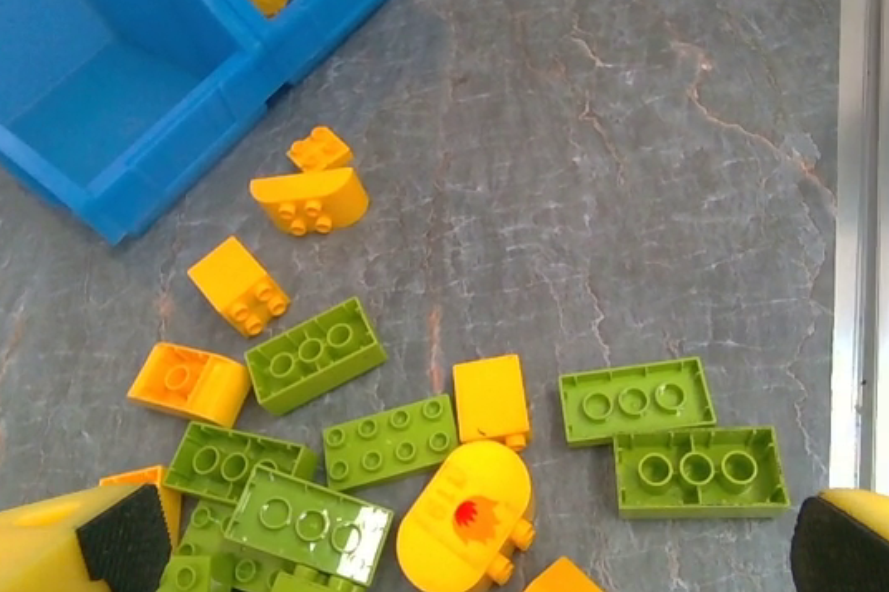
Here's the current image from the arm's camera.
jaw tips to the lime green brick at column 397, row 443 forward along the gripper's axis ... 168 millimetres
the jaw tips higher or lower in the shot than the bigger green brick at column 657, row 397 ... lower
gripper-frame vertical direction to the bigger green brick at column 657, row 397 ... down
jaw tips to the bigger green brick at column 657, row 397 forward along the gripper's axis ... 168 millimetres
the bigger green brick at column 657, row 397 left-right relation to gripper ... right
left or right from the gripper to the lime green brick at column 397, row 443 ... left
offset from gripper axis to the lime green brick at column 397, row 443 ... 38 millimetres left; 130 millimetres down
